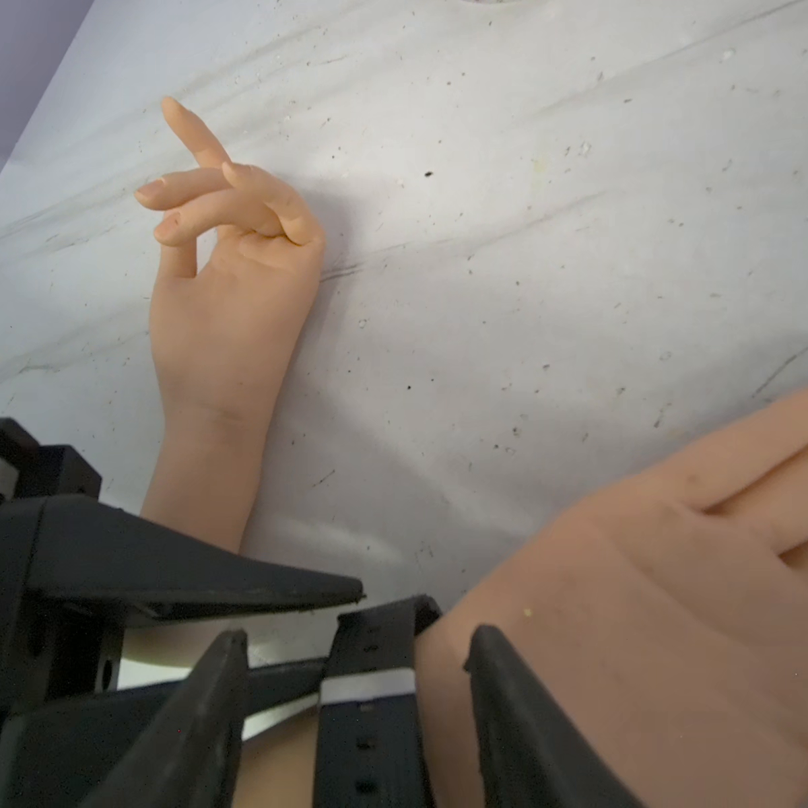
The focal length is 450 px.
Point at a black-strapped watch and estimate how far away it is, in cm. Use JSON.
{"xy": [372, 769], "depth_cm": 8.8}
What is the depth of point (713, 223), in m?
0.153
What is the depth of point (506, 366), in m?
0.171
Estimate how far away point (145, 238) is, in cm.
30.5
